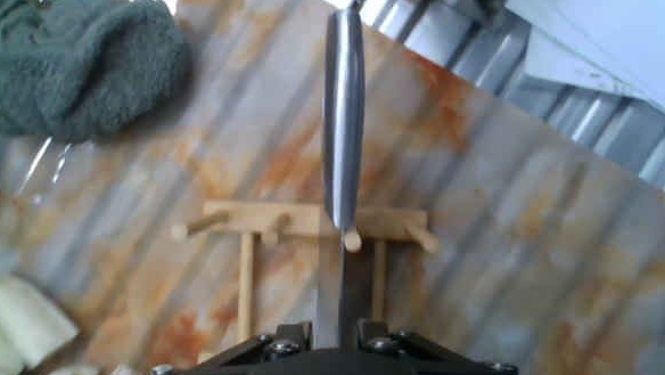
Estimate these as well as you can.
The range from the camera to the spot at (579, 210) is 37.1 cm.
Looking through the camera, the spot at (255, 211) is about 35.9 cm away.
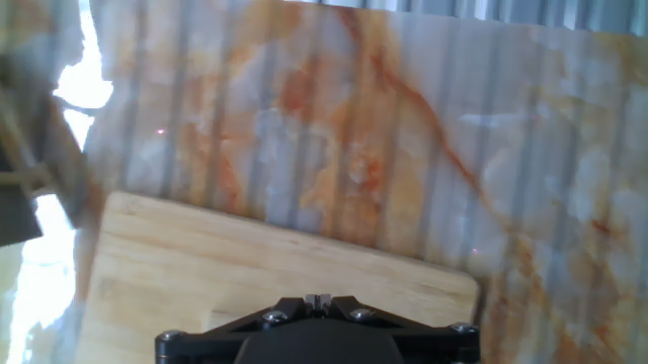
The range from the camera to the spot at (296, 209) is 42.0 cm.
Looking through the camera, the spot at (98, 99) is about 42.2 cm away.
